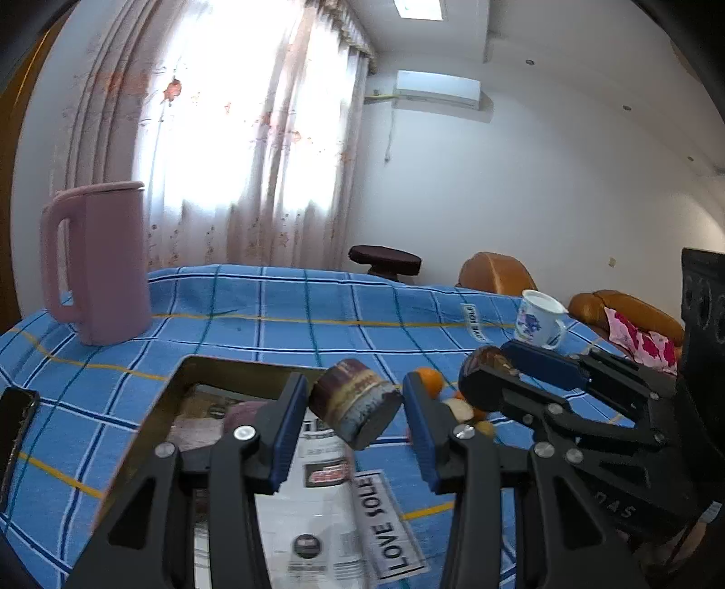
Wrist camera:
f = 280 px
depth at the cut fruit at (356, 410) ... 10.6 cm
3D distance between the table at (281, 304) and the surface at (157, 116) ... 94.4 cm
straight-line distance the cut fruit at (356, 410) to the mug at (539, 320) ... 48.2 cm
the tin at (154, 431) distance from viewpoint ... 15.8 cm
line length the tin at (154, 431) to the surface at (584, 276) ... 317.4 cm
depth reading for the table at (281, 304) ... 43.1 cm
